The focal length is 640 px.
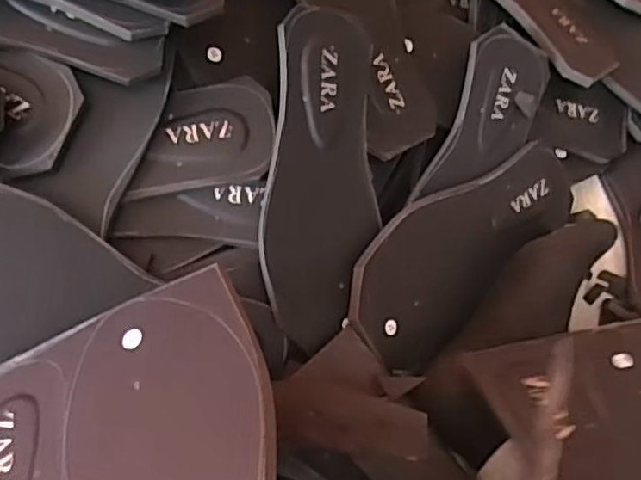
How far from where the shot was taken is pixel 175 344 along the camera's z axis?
319 millimetres

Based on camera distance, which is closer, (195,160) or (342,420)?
(342,420)

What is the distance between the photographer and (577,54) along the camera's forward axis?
0.590m

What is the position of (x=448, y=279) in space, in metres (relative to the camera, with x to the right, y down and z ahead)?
(0.100, 0.031, 0.504)

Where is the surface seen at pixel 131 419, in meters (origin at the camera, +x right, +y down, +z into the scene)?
(-0.090, 0.085, 0.306)

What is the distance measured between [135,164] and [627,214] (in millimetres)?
433

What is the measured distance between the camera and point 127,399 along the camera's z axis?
0.312 meters

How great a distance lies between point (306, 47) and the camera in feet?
1.503

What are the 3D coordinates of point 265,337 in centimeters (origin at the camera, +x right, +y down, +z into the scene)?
(-3.8, 6.8, 44.5)

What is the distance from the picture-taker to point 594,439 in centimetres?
41.8

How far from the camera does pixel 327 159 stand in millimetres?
467

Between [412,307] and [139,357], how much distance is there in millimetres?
224

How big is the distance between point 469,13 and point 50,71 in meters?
0.378

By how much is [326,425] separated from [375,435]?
0.097ft

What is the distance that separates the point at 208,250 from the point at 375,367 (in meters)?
0.145

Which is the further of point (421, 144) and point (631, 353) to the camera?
point (421, 144)

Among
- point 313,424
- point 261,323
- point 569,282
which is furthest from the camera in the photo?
point 569,282

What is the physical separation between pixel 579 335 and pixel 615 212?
16.9 cm

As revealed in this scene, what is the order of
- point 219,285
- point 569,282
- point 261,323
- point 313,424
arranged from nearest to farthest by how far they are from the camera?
point 219,285 → point 313,424 → point 261,323 → point 569,282

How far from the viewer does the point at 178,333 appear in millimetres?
322

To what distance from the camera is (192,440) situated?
287 millimetres

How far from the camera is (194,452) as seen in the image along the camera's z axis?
11.15 inches

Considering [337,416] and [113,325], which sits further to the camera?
[337,416]
